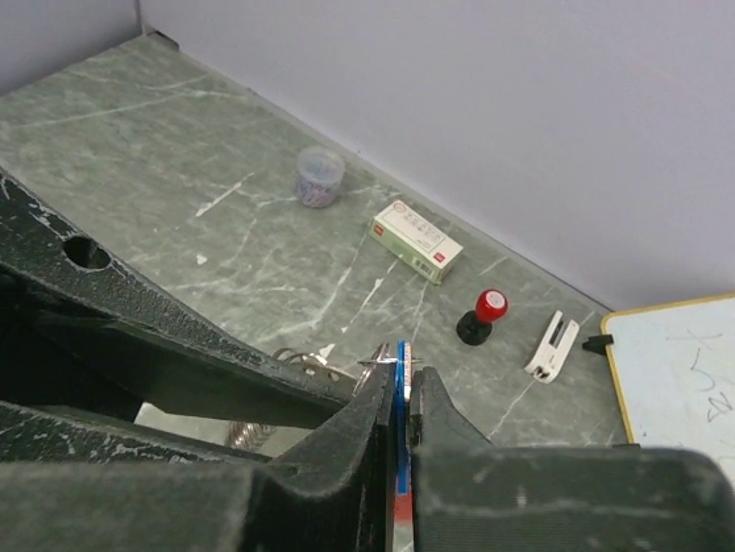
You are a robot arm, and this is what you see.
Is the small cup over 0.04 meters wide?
Yes.
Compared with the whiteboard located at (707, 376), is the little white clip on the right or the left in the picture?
Left.
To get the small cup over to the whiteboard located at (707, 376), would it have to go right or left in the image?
Right.
